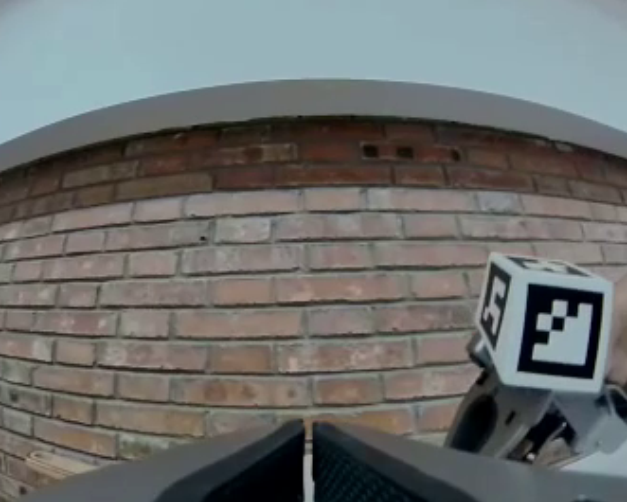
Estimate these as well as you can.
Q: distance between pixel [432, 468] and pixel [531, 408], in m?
Estimated: 0.125 meters.
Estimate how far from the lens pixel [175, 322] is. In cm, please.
Pixel [175, 322] sits about 48.1 centimeters away.
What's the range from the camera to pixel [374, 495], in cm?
That's 6.2 centimeters.
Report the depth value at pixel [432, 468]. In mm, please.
The depth is 60 millimeters.
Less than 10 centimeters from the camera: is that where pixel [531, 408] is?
no
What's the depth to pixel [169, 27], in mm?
Approximately 553 millimeters.
